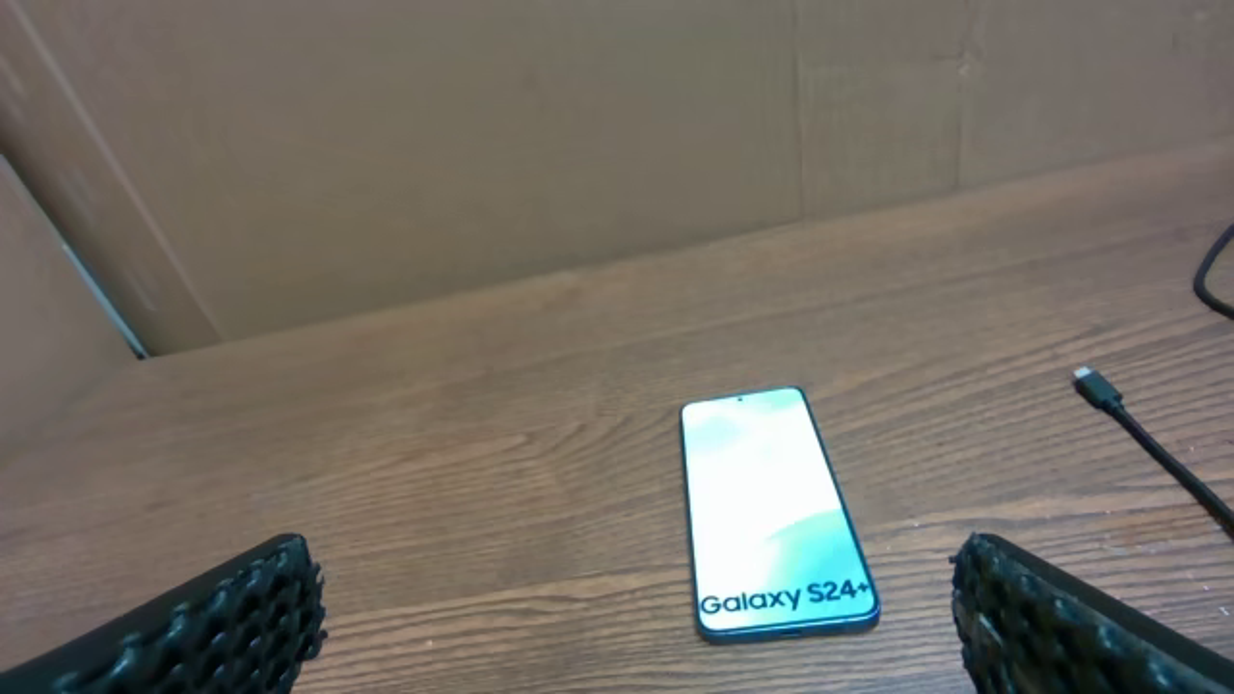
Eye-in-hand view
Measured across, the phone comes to 74 mm.
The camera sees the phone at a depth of 273 mm.
